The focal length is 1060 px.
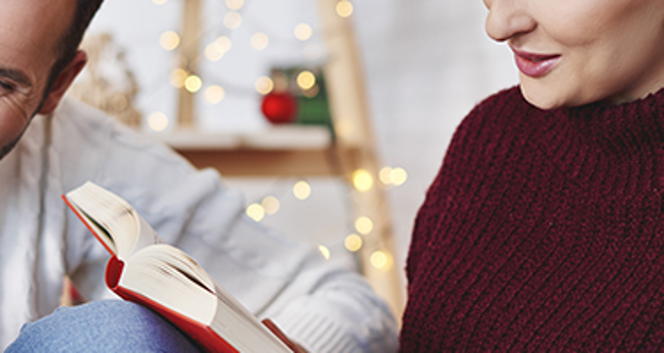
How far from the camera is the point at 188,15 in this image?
2.75 m

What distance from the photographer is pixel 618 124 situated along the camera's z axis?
985 millimetres

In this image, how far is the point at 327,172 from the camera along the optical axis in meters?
2.31

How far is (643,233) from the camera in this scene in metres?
0.95

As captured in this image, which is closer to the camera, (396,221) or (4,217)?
(4,217)

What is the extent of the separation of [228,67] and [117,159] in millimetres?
2190

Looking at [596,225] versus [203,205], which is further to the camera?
[203,205]

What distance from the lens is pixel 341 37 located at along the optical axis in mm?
2251

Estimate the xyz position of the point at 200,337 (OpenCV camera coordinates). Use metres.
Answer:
(-0.11, 0.13, 0.88)

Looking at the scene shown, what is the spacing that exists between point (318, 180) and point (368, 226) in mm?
1058

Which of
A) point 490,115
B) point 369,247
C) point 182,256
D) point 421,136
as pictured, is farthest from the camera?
point 421,136

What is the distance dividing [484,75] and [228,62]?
1335 millimetres

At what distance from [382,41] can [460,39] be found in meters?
0.57

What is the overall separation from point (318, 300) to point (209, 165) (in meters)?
1.00

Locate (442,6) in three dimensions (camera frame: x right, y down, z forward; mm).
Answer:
(269, -416, 2606)

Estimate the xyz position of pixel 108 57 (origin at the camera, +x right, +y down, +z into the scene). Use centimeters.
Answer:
(-46, -25, 219)

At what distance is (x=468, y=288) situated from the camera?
1.04 meters

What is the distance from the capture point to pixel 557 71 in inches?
38.6

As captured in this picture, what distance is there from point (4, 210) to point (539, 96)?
0.67 m

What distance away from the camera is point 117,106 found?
212 centimetres

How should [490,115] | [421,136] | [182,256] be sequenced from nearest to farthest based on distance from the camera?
1. [182,256]
2. [490,115]
3. [421,136]

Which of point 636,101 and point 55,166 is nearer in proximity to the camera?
point 636,101

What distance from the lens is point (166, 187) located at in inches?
52.7
